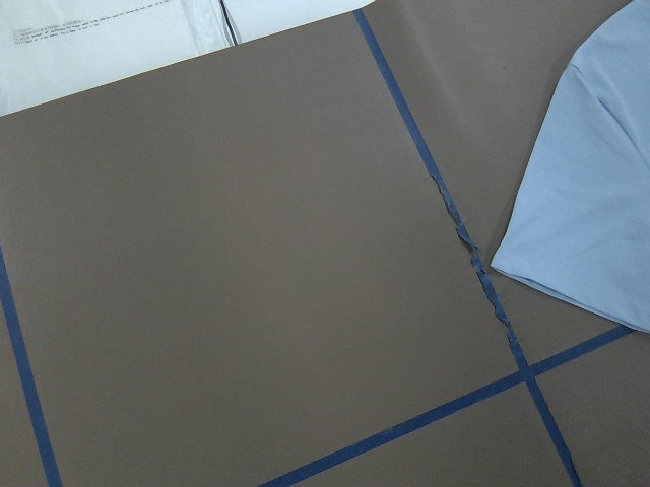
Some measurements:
Question: What's the depth to the point at (339, 81)? Reply in plain English.
Answer: Depth: 19 inches.

Question: What's the depth to the point at (643, 85)? Reply in plain English.
Answer: Depth: 20 inches.

Question: What's the depth to the point at (44, 419)? Reply in plain English.
Answer: Depth: 15 inches.

Question: What's the depth to the point at (161, 229)? Reply in plain English.
Answer: Depth: 17 inches.

Question: What's the depth to the point at (449, 258)? Reply in plain English.
Answer: Depth: 17 inches.

